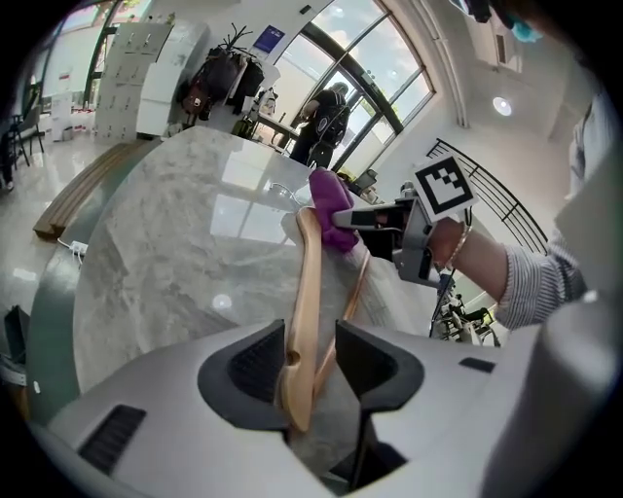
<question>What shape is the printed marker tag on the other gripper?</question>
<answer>Square</answer>
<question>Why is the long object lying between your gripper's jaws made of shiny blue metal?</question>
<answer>It isn't; it looks like pale wood.</answer>
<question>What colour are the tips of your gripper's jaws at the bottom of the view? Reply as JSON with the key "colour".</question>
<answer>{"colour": "black"}</answer>
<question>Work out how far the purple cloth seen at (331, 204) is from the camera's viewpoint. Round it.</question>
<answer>About 24cm from the camera.</answer>
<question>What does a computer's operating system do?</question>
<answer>It manages the computer's hardware and lets other programs run on it.</answer>
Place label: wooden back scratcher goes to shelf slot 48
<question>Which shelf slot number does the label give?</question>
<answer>Slot 48</answer>
